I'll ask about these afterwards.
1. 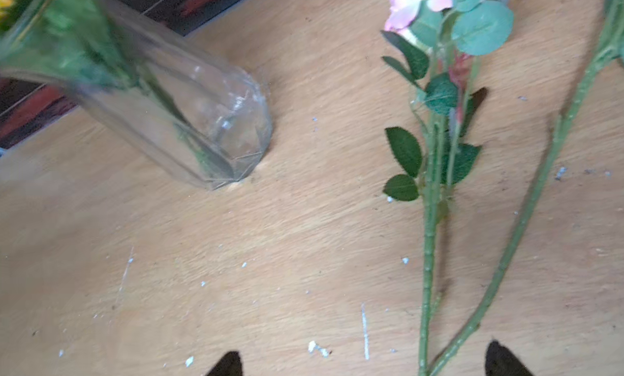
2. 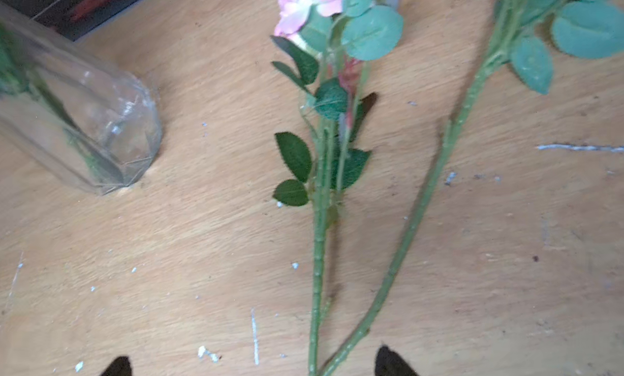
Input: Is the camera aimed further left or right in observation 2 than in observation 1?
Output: right
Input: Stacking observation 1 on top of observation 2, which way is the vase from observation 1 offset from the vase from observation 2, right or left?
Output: right
